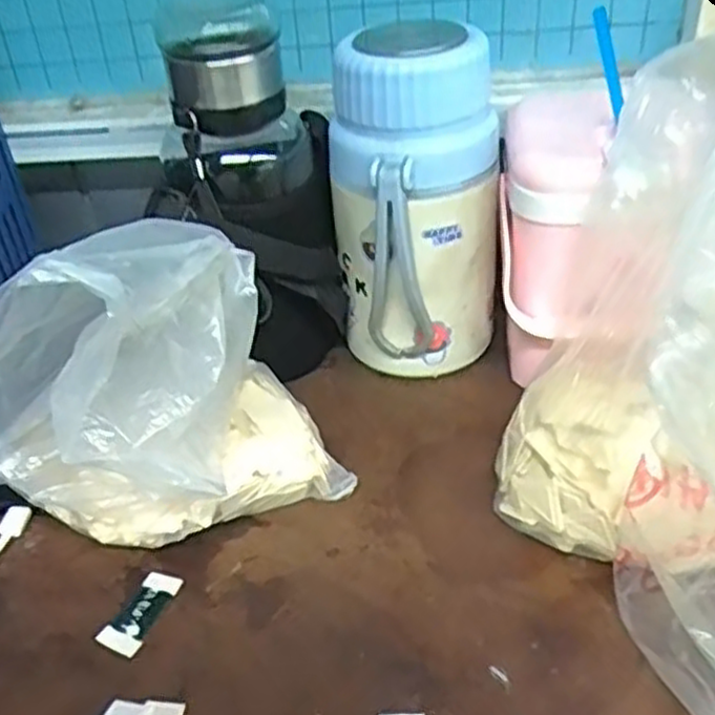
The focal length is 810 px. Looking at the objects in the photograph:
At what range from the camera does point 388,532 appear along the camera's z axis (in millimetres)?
417

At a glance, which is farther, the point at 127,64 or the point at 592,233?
the point at 127,64

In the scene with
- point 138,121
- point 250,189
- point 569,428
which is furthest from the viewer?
point 138,121

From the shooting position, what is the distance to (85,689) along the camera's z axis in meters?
0.355

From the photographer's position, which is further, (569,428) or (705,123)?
(569,428)

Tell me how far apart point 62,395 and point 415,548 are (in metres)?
0.193

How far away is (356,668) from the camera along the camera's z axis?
35.6cm

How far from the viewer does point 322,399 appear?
502 millimetres

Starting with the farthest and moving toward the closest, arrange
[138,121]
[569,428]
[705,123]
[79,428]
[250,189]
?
1. [138,121]
2. [250,189]
3. [569,428]
4. [705,123]
5. [79,428]

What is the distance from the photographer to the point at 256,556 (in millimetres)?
408

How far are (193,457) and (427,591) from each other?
0.133 metres

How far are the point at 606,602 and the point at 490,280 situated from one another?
0.655 feet

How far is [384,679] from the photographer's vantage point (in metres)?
0.349

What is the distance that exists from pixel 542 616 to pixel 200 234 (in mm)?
232

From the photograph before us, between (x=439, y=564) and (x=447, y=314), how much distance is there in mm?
155

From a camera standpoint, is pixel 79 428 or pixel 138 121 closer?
pixel 79 428

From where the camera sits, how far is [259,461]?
417mm

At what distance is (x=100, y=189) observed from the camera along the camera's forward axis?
0.564m

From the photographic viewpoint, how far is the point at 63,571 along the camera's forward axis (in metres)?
0.405

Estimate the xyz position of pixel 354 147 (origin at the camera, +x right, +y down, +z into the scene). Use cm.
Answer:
(-0.2, -11.4, 44.6)

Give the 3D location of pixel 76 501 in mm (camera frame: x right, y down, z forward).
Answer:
(-128, 65, 362)

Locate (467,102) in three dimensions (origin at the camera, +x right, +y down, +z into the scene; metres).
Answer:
(0.057, -0.133, 0.429)

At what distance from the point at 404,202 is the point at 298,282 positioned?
0.074 meters
